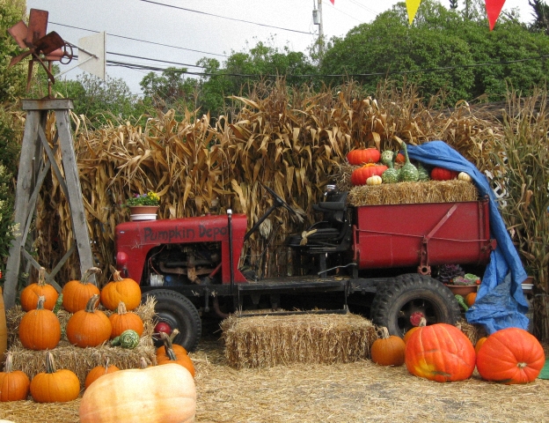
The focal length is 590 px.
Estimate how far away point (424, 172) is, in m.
6.818
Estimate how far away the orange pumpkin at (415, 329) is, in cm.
575.4
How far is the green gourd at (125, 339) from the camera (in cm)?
510.2
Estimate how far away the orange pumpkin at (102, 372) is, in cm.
489.5
